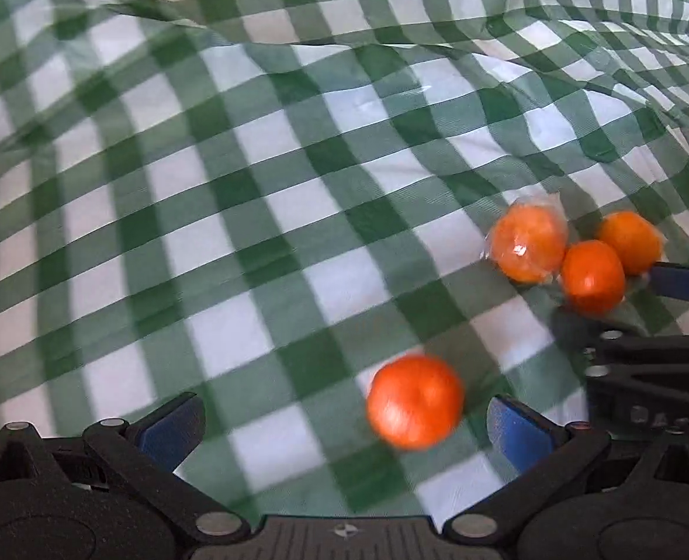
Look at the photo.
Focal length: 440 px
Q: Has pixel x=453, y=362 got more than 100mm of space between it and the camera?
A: Yes
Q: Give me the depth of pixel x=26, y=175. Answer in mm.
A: Depth: 238mm.
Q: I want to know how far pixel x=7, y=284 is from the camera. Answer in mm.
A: Its depth is about 207mm.
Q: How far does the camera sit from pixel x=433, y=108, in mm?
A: Its depth is about 257mm.
